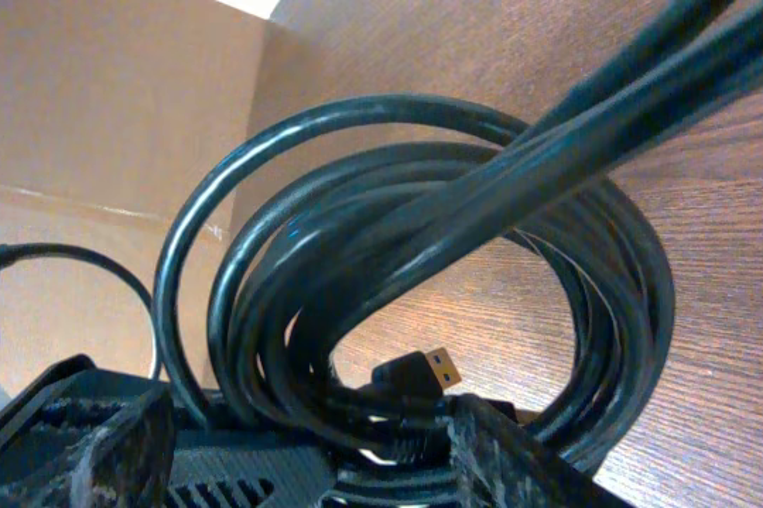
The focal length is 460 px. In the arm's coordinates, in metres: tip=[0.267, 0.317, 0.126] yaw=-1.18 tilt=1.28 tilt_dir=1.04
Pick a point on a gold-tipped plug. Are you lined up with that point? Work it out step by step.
Gold-tipped plug: at (426, 370)
Where the gripper would land, going straight down: (697, 439)
Gap right in the picture ~ -0.016 m
Gap up in the picture ~ 0.017 m
Picture right, in the arm's axes = (cos(yaw), sin(yaw)) = (cos(-1.18), sin(-1.18)) = (0.381, -0.925)
Picture up, in the arm's axes = (-sin(yaw), cos(yaw)) = (0.925, 0.381)
Move = gap right * picture right + gap up * picture up = -0.016 * (0.381, -0.925) + 0.017 * (0.925, 0.381) = (0.010, 0.021) m
Goal = tip + move = (0.267, 0.317) + (0.010, 0.021) = (0.277, 0.338) m
Length of the move = sqrt(0.010**2 + 0.021**2) = 0.023 m
Lined up (within 0.02 m)? 0.023 >= 0.02, so no
